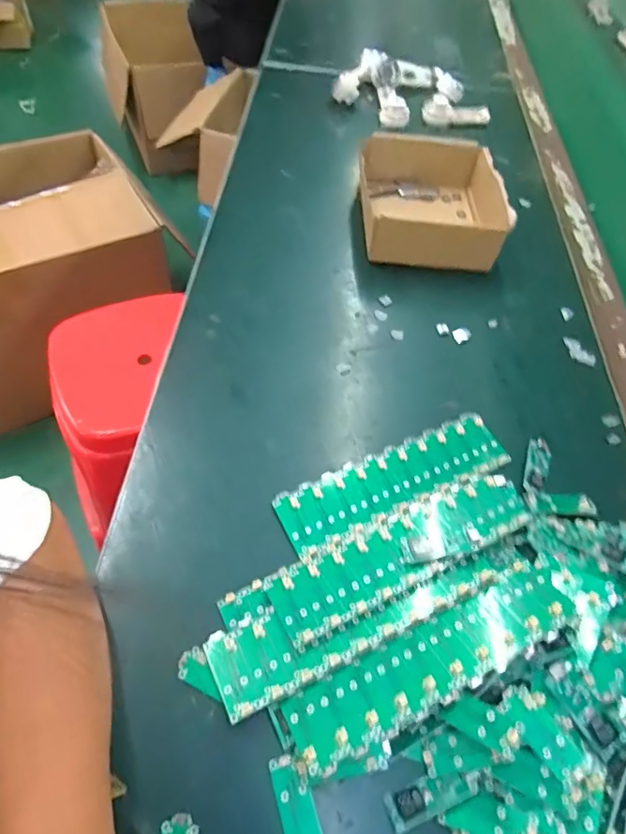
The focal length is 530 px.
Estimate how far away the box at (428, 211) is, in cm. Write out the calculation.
Endpoints: (361, 213), (515, 213)
Physical size ≈ 16.8 cm
Size in pixels = 515 − 361 = 154 px
Distance from the camera = focal length × physical size / size in pixels = 530 × 16.8 / 154 = 57.8 cm
